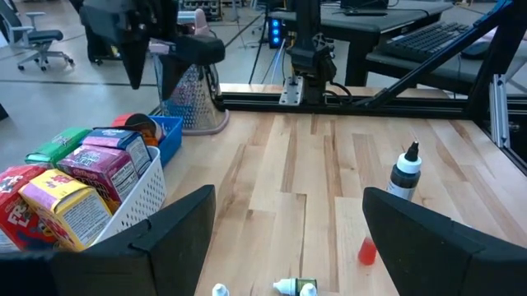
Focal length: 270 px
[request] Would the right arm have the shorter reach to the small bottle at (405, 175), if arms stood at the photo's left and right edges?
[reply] Yes.
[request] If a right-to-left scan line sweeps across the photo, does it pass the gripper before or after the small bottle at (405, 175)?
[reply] After.
